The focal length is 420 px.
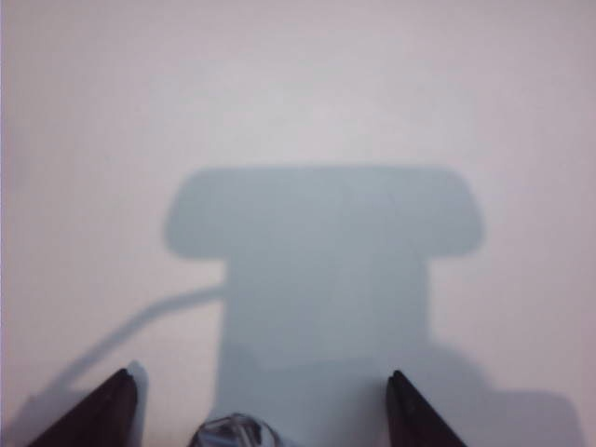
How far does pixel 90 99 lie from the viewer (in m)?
0.118

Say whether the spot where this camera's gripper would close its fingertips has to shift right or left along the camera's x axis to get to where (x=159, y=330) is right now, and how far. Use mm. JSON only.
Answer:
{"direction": "left", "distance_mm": 28}

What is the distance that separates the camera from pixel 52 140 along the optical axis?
116mm

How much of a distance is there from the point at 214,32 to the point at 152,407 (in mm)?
102

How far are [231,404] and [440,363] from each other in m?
0.054

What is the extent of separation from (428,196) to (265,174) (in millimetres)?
45

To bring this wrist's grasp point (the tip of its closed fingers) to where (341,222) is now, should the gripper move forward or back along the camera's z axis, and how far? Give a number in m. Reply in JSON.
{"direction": "forward", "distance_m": 0.018}

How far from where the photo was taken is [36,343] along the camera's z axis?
0.108 m

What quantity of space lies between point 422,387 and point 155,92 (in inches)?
4.19

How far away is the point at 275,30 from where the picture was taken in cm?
12.2

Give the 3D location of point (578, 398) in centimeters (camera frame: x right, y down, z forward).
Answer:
(7.1, 4.5, 10.8)

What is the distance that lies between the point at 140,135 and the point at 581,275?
0.409ft

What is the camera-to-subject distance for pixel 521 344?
0.361 feet

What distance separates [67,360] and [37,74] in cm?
7.8

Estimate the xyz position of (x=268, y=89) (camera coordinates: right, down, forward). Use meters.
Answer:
(-0.010, -0.037, 0.119)

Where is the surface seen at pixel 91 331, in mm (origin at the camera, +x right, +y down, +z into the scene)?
(-54, 28, 108)

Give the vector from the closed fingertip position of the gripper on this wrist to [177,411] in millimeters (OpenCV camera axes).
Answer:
(-22, 10, 10)

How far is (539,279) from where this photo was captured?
0.370 feet

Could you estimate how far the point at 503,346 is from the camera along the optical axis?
0.110 m

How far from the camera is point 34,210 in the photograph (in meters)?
0.113

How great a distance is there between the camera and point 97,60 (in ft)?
0.391

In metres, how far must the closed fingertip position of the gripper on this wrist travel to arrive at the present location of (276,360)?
0.013
